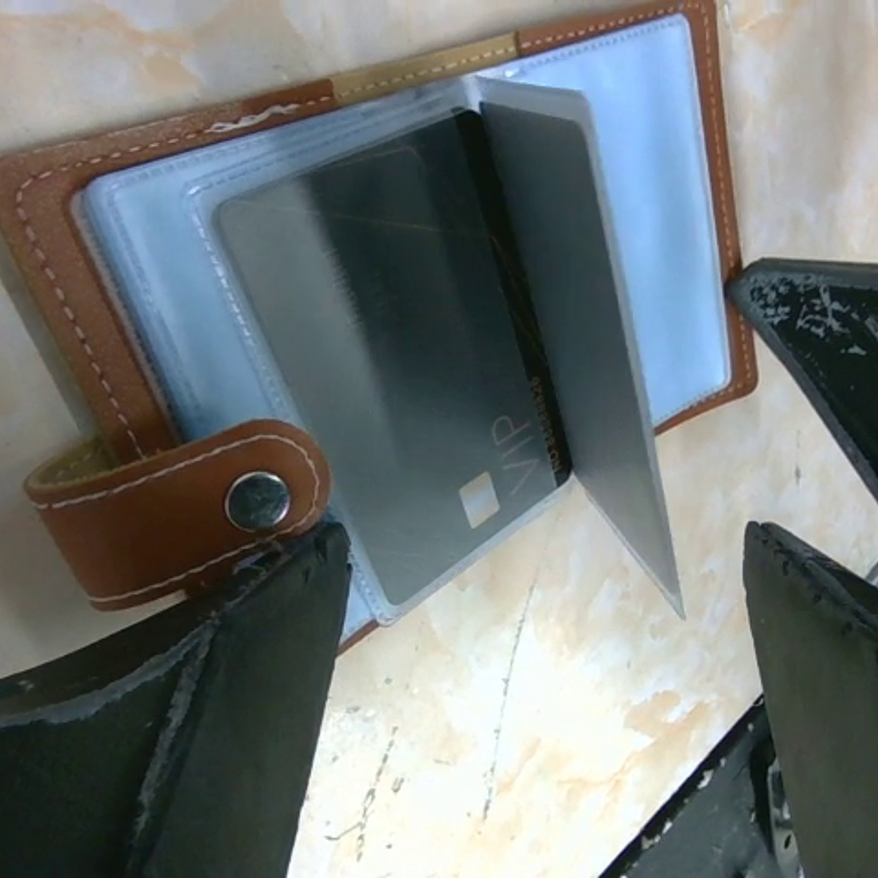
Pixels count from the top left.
The distance between the lens and the card holder near column 37, row 182 is 11 cm.
The distance between the lens and the dark grey VIP card near column 372, row 247 is 15 cm.
The longest side of the dark grey VIP card near column 372, row 247 is approximately 9 cm.
